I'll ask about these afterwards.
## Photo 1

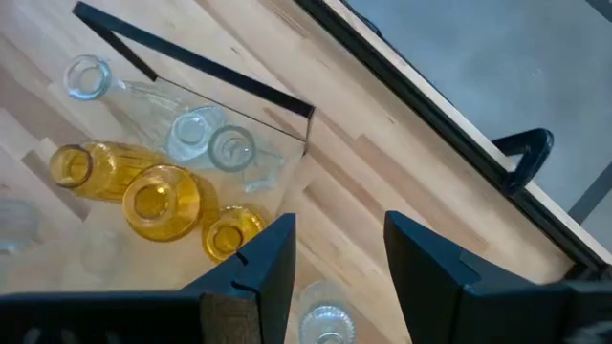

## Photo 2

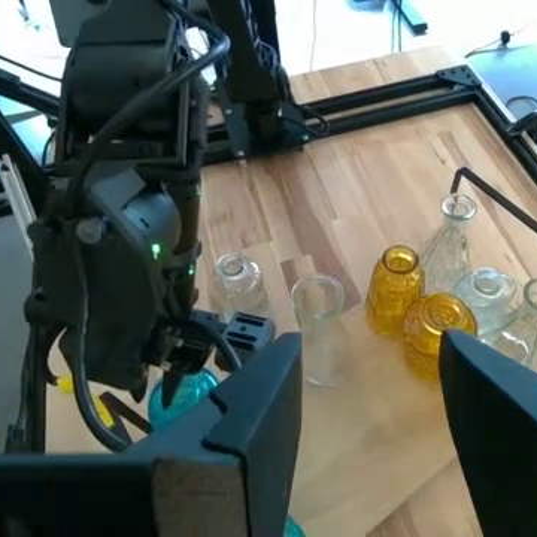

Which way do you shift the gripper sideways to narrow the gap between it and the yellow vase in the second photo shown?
Right
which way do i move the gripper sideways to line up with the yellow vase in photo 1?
Left
